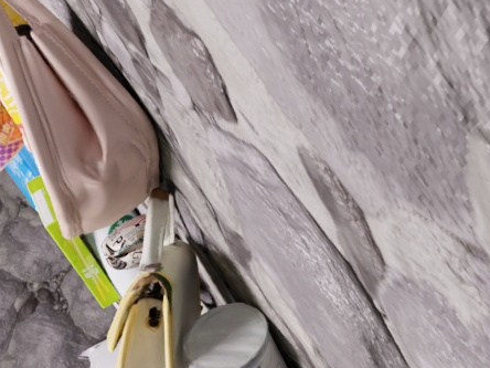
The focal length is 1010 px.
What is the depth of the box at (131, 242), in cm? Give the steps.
Endpoints: (117, 269), (169, 227)
Real size ~ 6.8 cm
Size in pixels = sqrt((169 - 117)**2 + (269 - 227)**2) = 67 px
Depth = focal length * real size / size in pixels = 1010 * 6.8 / 67 = 102.5 cm
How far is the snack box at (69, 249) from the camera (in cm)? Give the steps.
Endpoints: (28, 182), (113, 305)
Real size ~ 17.2 cm
Size in pixels = sqrt((113 - 28)**2 + (305 - 182)**2) = 150 px
Depth = focal length * real size / size in pixels = 1010 * 17.2 / 150 = 115.8 cm
